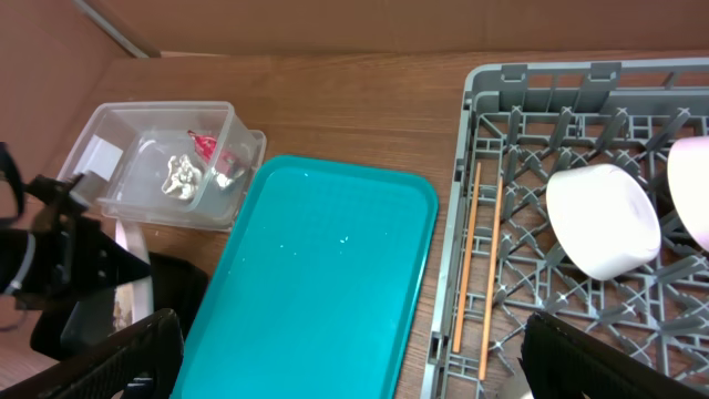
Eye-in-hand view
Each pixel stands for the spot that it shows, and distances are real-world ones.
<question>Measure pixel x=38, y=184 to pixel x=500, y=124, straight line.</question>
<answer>About 55.1 centimeters.</answer>
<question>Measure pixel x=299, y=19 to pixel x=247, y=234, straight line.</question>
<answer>About 38.7 centimeters.</answer>
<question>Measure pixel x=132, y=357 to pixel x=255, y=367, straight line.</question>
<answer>About 45.7 centimeters.</answer>
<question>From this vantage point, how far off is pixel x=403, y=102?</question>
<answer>About 58.7 centimeters.</answer>
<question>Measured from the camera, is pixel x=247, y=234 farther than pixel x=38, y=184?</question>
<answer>Yep.</answer>
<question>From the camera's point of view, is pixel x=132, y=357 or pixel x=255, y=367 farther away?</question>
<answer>Pixel x=255, y=367.</answer>
